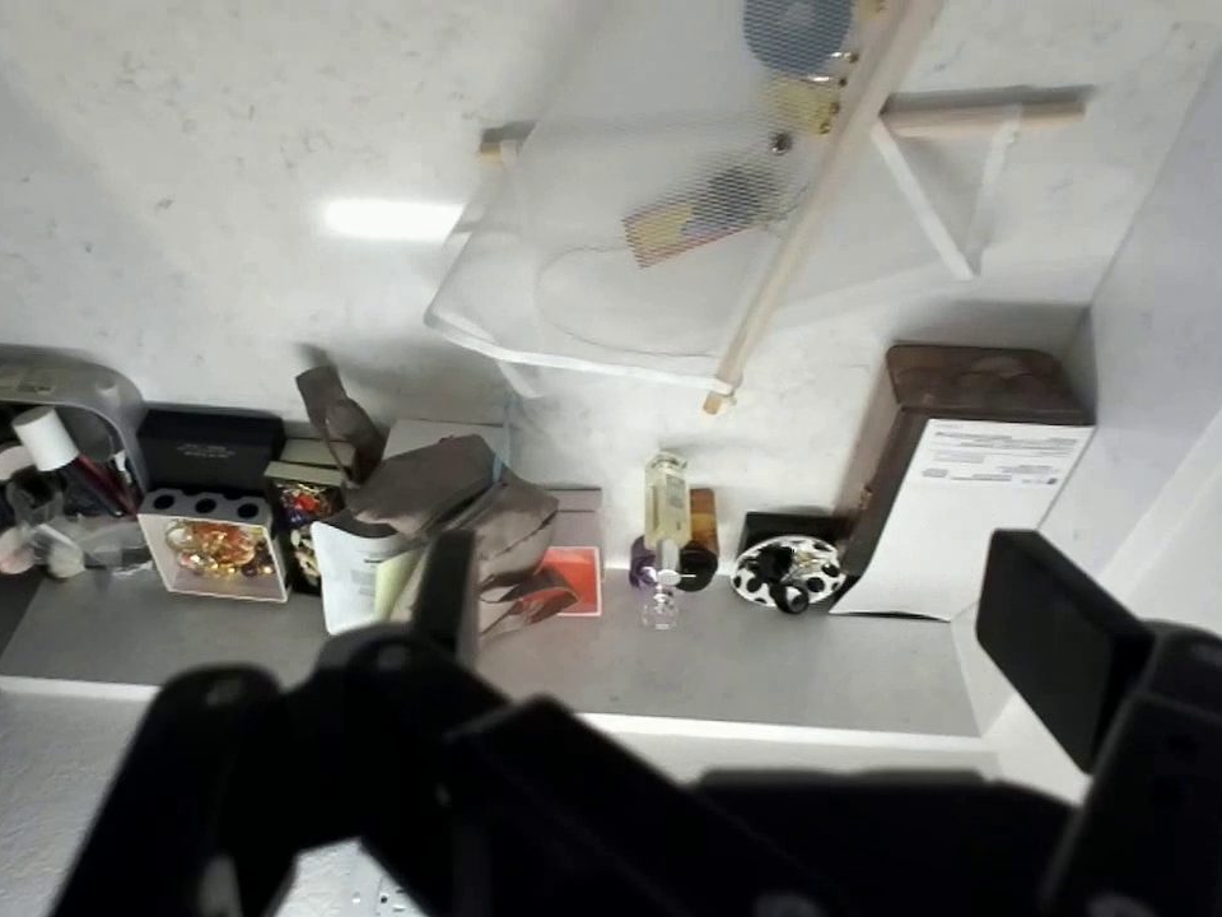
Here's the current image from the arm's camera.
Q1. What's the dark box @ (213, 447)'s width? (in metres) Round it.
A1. Approximately 0.07 m.

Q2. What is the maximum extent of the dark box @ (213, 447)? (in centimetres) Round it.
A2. Probably 11 cm.

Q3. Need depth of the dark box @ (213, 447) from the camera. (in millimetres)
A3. Roughly 751 mm from the viewpoint.

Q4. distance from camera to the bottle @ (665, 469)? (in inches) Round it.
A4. 30 in.

